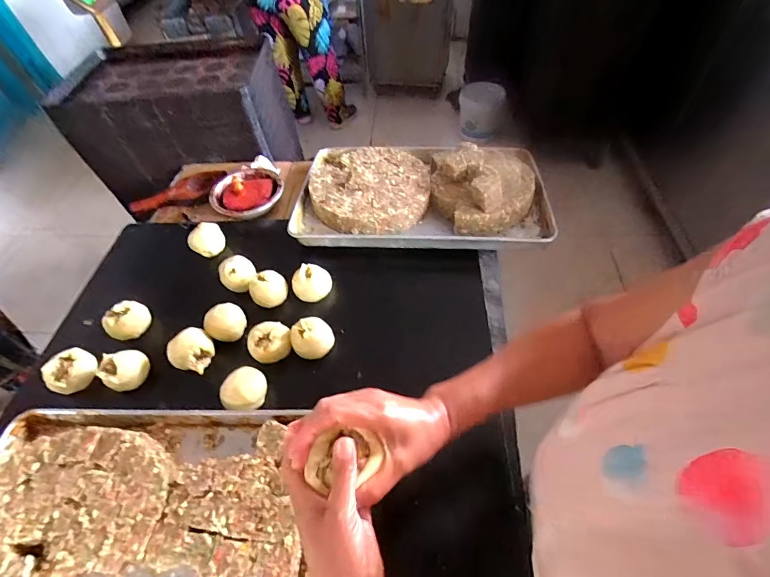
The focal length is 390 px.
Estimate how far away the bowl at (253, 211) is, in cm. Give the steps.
Edges: (210, 205), (283, 182)
Actual size ≈ 20.5 cm
Size in the image = sqrt((283 - 210)^2 + (205 - 182)^2) = 77 px
Distance = focal length * actual size / size in the image = 390 * 20.5 / 77 = 103.8 cm
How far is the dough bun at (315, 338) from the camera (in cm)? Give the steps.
Edges: (290, 337), (335, 338)
Actual size ≈ 8.6 cm
Size in the image = sqrt((335 - 290)^2 + (338 - 337)^2) = 45 px
Distance = focal length * actual size / size in the image = 390 * 8.6 / 45 = 74.5 cm
